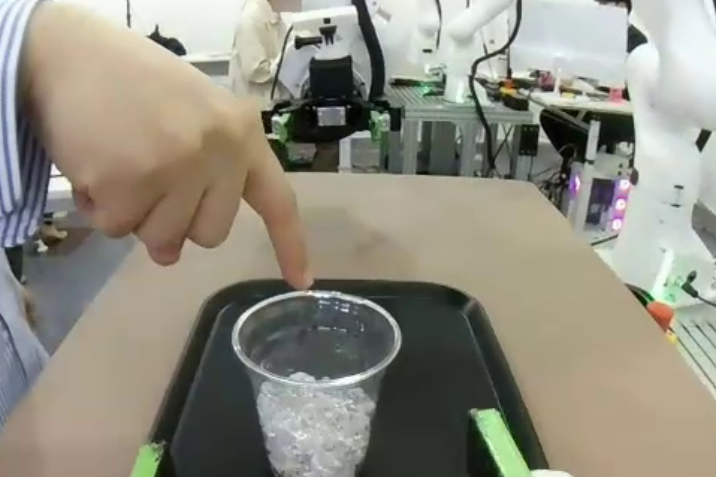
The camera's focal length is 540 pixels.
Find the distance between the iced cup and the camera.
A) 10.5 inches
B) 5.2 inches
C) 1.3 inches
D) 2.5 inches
A
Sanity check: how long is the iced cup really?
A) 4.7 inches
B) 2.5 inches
A
